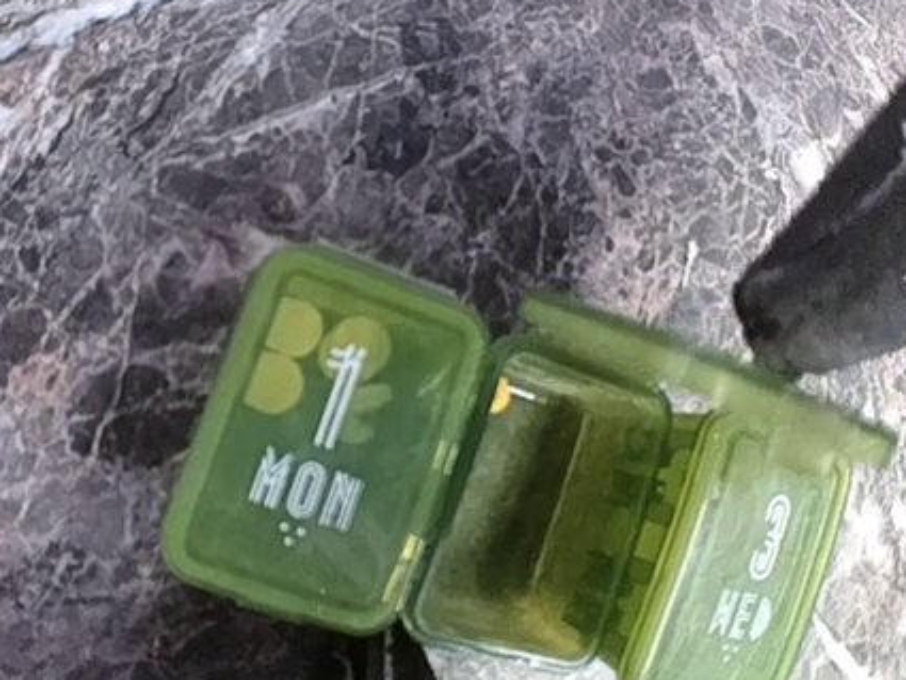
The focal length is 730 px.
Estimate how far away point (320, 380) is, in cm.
8.0
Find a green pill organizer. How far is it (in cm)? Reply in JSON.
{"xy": [514, 497], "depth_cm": 8.4}
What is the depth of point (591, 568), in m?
0.085
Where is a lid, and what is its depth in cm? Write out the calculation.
Position in the image: (308, 504)
Opposite edges: (266, 609), (391, 274)
Span in pixels = √((391 − 266)² + (609 − 274)²) = 358 px
Real span ≈ 4.1 cm
Distance = focal length × real span ÷ span in pixels = 730 × 4.1 ÷ 358 = 8.4 cm
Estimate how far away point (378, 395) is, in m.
0.081
